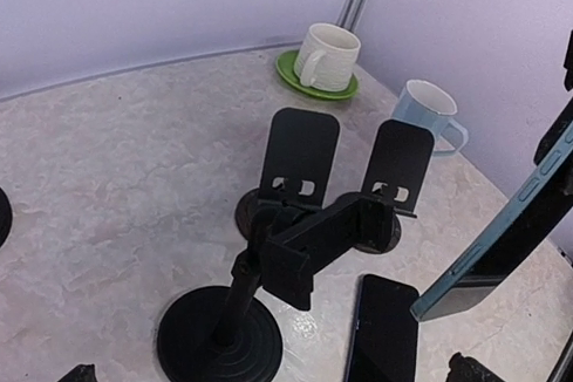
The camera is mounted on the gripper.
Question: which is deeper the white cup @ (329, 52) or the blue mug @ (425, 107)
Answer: It would be the white cup.

